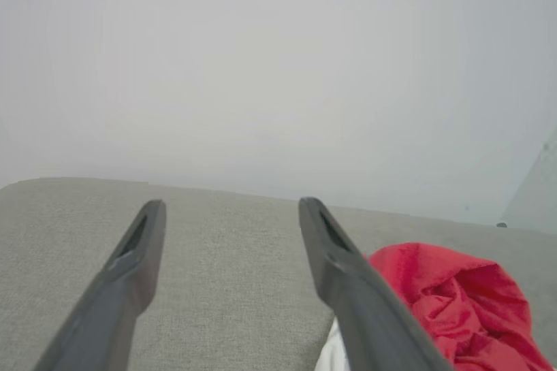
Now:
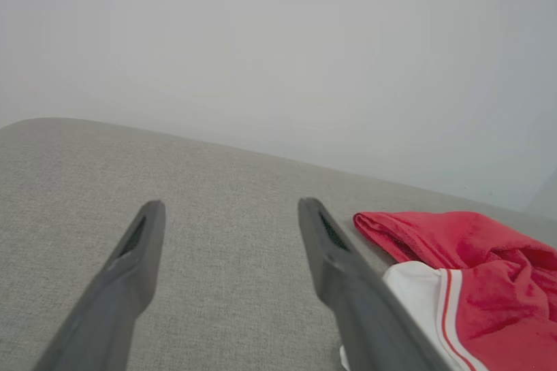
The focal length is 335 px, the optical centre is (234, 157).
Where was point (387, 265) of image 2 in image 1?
hidden
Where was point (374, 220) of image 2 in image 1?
hidden
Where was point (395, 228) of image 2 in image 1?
hidden
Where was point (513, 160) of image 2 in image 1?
[485, 177]
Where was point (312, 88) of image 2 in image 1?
[287, 129]
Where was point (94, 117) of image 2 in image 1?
[82, 172]
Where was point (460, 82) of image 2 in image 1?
[425, 110]
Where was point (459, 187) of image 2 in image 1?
[437, 207]
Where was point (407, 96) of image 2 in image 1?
[377, 128]
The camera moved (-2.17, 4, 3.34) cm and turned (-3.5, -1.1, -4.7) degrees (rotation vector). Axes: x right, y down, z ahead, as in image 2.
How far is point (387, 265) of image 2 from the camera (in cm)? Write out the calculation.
In image 1: hidden, so can't triangulate
Depth by eye ≈ 30.6 cm
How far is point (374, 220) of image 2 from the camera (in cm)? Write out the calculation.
In image 1: hidden, so can't triangulate
Depth by eye ≈ 33.2 cm
